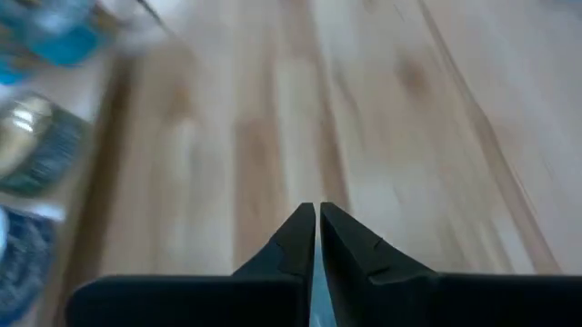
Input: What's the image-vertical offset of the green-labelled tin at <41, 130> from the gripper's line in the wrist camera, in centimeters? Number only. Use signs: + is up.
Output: 0.6
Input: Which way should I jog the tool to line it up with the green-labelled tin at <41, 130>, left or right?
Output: left
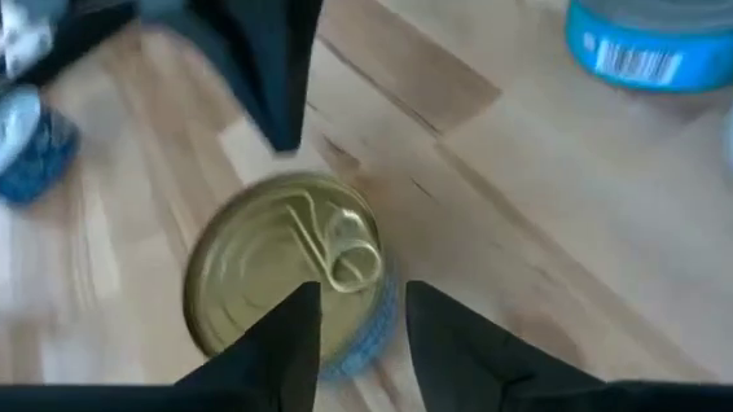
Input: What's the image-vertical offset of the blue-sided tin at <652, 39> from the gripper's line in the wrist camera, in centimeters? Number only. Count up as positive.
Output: 6.9
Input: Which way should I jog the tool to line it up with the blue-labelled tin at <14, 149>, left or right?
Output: left
